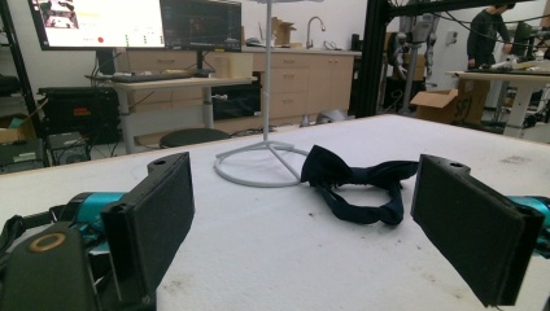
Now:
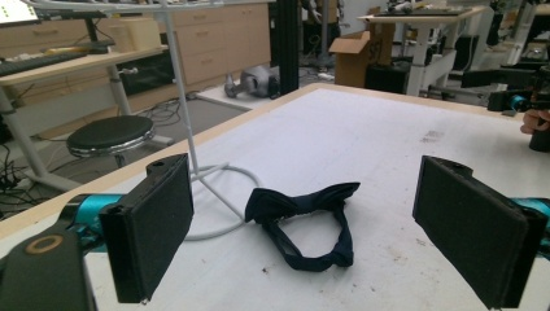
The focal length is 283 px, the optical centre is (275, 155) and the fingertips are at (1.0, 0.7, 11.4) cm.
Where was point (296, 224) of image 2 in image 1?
[349, 192]
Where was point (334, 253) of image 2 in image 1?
[381, 207]
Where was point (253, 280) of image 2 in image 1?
[298, 218]
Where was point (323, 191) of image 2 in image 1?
[378, 166]
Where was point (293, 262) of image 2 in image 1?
[339, 209]
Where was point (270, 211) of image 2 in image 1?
[325, 172]
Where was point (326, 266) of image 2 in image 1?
[372, 219]
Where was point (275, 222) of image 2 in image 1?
[329, 187]
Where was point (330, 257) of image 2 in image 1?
[377, 209]
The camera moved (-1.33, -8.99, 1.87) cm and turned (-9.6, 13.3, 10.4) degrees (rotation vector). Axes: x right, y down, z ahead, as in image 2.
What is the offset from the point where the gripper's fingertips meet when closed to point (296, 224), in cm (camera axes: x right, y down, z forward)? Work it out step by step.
In image 1: (349, 192)
Lens distortion: small
Without the rotation = (349, 192) rotated by (9.6, -13.3, -10.4) degrees = (283, 136)
Parallax in y = 136 - 224 = -88 px
Pixels from centre = 136 - 155 = -19 px
Depth = (focal length · move down - pixels from centre · move ahead) / parallax = (283 · (-8.99) - (-19) · 1.87) / (-88) = (-2544.17 - (-35.53)) / (-88) = -2508.64 / (-88) = 28.5 cm
Right of the camera = (x - centre x) · depth / focal length = (296 - 275) · 28.5 / 283 = 2.1 cm
Down from the camera = (y - centre y) · depth / focal length = (224 - 155) · 28.5 / 283 = 6.9 cm
Offset = (right, down, depth) - fingertips = (2.1, 6.9, 28.5) - (1.0, 0.7, 11.4) = (1.1, 6.2, 17.1) cm
Would closing now pinch that exact spot? no
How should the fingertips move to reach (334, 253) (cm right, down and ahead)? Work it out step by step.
In image 1: (381, 207)
Lens distortion: small
Without the rotation = (381, 207) rotated by (9.6, -13.3, -10.4) degrees = (313, 145)
Parallax in y = 145 - 253 = -108 px
Pixels from centre = 145 - 155 = -10 px
Depth = (focal length · move down - pixels from centre · move ahead) / parallax = (283 · (-8.99) - (-10) · 1.87) / (-108) = (-2544.17 - (-18.7)) / (-108) = -2525.47 / (-108) = 23.4 cm
Right of the camera = (x - centre x) · depth / focal length = (334 - 275) · 23.4 / 283 = 4.9 cm
Down from the camera = (y - centre y) · depth / focal length = (253 - 155) · 23.4 / 283 = 8.1 cm
Offset = (right, down, depth) - fingertips = (4.9, 8.1, 23.4) - (1.0, 0.7, 11.4) = (3.9, 7.4, 12.0) cm
Would closing now pinch that exact spot? no
